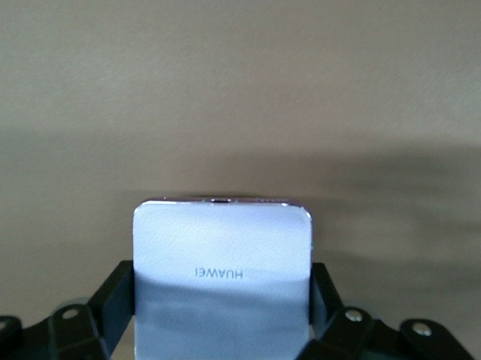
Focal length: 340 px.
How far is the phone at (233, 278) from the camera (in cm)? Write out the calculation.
True size ~ 7.3 cm
Edge pixels: (135, 278), (309, 278)
Apparent size = 309 - 135 = 174 px
Depth = focal length * true size / apparent size = 340 * 7.3 / 174 = 14.3 cm
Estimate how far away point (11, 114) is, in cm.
17.8
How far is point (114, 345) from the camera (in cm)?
12.7
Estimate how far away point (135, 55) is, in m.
0.173
